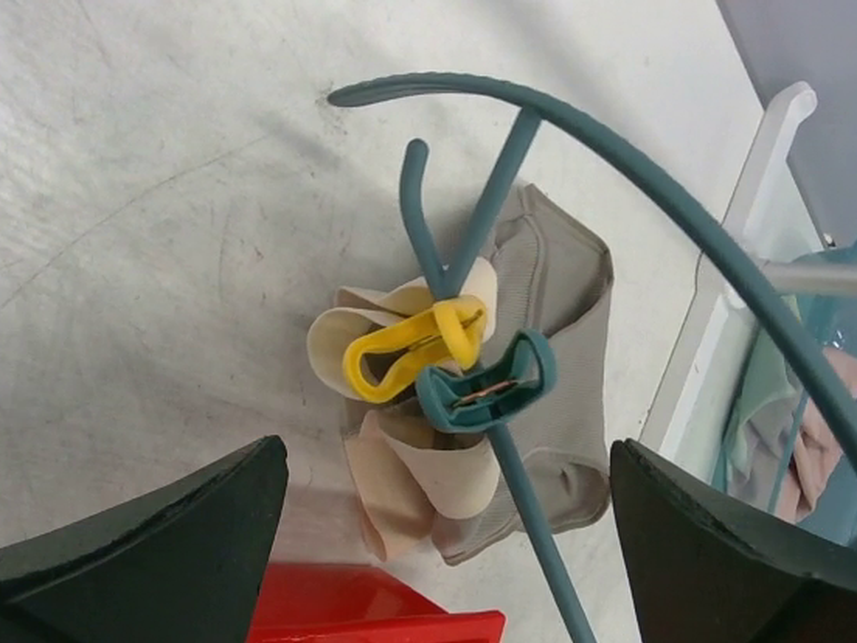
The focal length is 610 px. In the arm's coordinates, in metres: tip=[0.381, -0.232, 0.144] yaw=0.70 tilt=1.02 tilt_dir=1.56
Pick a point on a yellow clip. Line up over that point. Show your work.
Yellow clip: pixel (451, 330)
Where the gripper would land: (224, 381)
Gap right in the picture ~ 0.011 m
Gap up in the picture ~ 0.027 m
Picture right, in the arm's axes = (cos(yaw), sin(yaw)) = (cos(0.70), sin(0.70)) = (0.765, 0.644)
Picture up, in the arm's axes = (-sin(yaw), cos(yaw)) = (-0.644, 0.765)
Move = gap right * picture right + gap up * picture up = 0.011 * (0.765, 0.644) + 0.027 * (-0.644, 0.765) = (-0.009, 0.028) m
Target = tip + move = (0.381, -0.232) + (-0.009, 0.028) = (0.372, -0.204) m
Distance to move = sqrt((-0.009)**2 + 0.028**2) = 0.029 m
Lined up before the move (within 0.02 m)? 0.029 >= 0.02, so no
